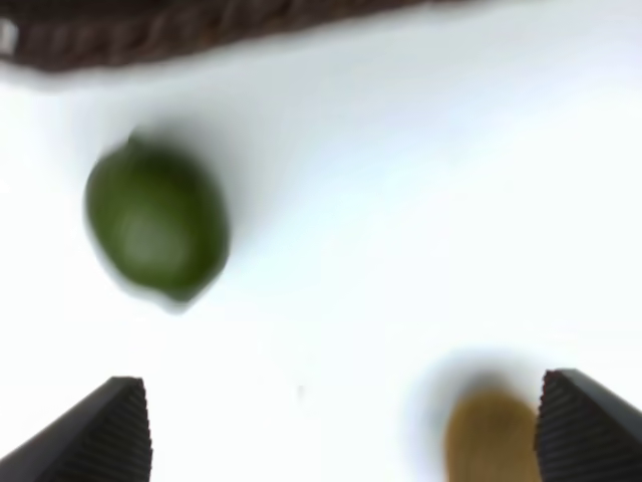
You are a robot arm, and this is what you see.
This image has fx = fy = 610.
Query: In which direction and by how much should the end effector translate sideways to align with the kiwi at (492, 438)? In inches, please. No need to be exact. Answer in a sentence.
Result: The lateral move that lines the hand up with the kiwi at (492, 438) is 3 inches right.
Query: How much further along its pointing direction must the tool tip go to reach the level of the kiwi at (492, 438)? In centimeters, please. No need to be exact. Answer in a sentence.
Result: In the pointing direction, the distance still to close between the jaws and the kiwi at (492, 438) is 14 centimeters.
